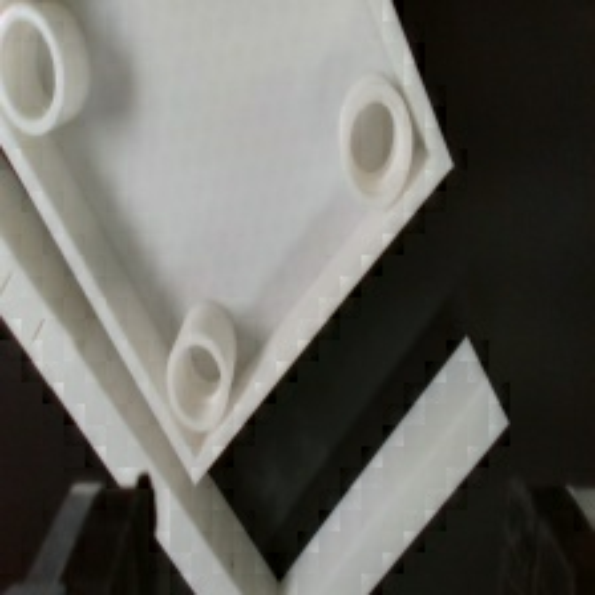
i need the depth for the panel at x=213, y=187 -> 226 millimeters
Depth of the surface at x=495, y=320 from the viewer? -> 242 millimeters
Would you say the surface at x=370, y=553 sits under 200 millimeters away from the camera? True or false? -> false
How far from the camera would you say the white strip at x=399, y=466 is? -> 232 millimeters
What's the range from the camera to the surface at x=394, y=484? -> 233 millimeters
